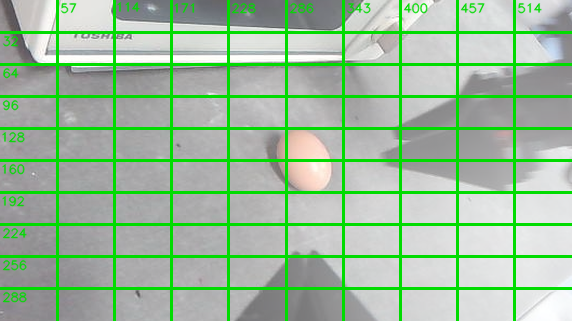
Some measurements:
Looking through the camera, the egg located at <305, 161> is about 16.6 in away.
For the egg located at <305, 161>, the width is 1.9 in.
